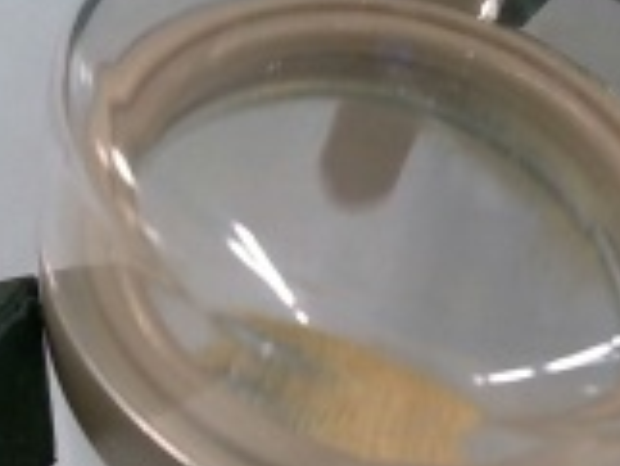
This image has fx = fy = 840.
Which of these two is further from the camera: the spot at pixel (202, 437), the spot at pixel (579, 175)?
spot at pixel (579, 175)
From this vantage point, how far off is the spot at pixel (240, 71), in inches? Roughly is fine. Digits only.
4
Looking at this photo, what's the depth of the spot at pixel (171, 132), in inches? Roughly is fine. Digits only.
4
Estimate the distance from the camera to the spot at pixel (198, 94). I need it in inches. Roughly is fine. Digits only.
4
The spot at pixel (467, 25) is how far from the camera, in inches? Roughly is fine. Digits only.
4
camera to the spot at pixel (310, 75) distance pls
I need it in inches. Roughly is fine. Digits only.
4
